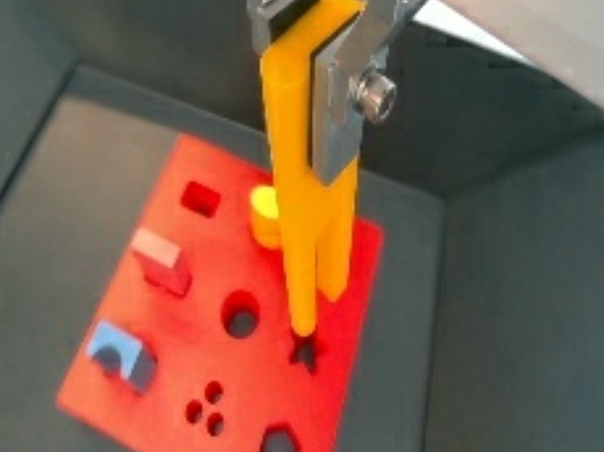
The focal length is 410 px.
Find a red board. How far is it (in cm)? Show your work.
Position in the image: (169, 337)
Opposite edges: (114, 279), (344, 389)
Size in the image = sqrt((344 - 114)^2 + (389 - 279)^2) = 255 px
Actual size ≈ 22.5 cm
Depth = focal length * actual size / size in the image = 410 * 22.5 / 255 = 36.2 cm
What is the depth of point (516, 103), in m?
0.408
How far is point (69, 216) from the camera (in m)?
0.456
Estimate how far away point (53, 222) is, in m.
0.452
